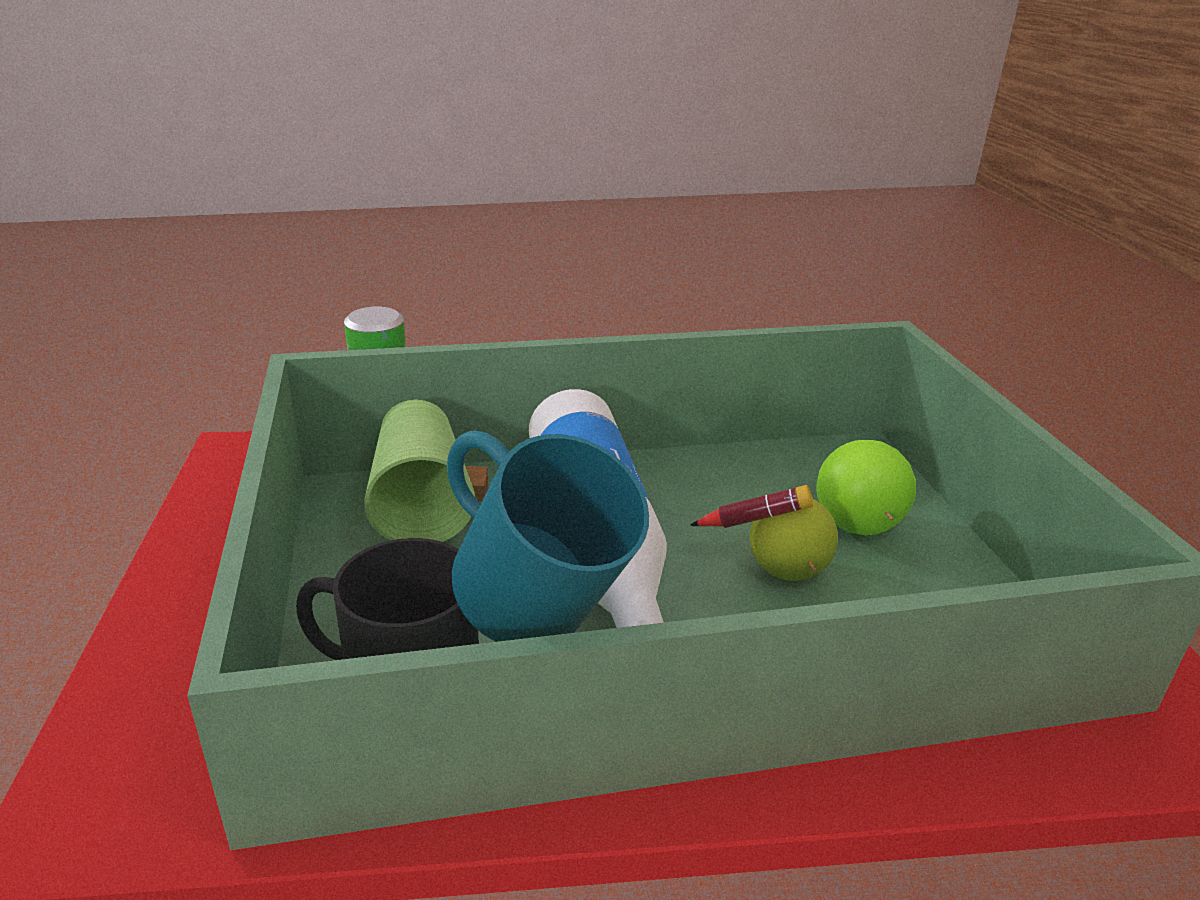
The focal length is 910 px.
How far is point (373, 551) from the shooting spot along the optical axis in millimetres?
582

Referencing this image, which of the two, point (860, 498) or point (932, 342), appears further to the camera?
point (932, 342)

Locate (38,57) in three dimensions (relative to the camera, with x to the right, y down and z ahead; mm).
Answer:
(-2083, -1456, 3360)

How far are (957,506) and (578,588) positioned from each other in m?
0.469

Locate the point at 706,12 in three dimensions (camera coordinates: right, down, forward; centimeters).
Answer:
(45.8, -187.9, 389.1)

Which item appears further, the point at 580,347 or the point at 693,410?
the point at 693,410

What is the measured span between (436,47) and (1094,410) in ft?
9.206

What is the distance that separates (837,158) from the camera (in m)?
4.390

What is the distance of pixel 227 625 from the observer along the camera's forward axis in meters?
0.488

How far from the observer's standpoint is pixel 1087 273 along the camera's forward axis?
3.517 m

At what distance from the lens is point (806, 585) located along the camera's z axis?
719 millimetres

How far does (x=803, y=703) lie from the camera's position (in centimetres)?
54.1

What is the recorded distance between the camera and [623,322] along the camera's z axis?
9.659 feet

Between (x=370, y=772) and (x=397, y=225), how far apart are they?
3506mm

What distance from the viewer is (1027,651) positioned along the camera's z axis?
0.559m

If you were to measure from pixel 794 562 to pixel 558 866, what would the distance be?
287mm

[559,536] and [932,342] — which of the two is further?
[932,342]
